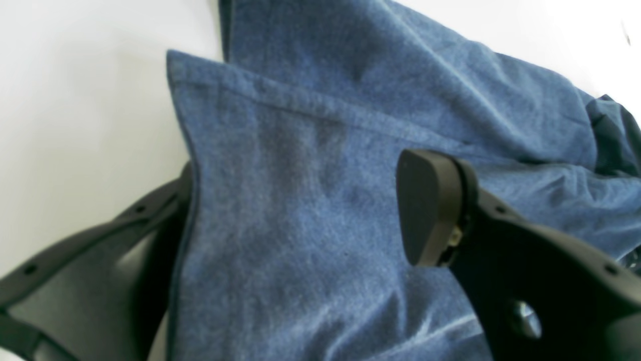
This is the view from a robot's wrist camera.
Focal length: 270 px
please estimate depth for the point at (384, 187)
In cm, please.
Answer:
13.2
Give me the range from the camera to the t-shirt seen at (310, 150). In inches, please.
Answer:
4.5
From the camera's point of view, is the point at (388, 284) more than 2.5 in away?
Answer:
Yes
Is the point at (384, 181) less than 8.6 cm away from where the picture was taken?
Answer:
No
